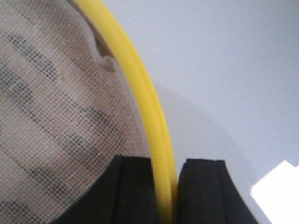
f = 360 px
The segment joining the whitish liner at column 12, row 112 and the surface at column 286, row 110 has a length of 0.18 metres.
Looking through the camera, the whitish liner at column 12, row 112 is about 0.14 metres away.
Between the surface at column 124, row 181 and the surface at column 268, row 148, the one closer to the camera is the surface at column 124, row 181.
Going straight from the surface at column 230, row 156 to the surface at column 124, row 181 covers 0.15 metres.
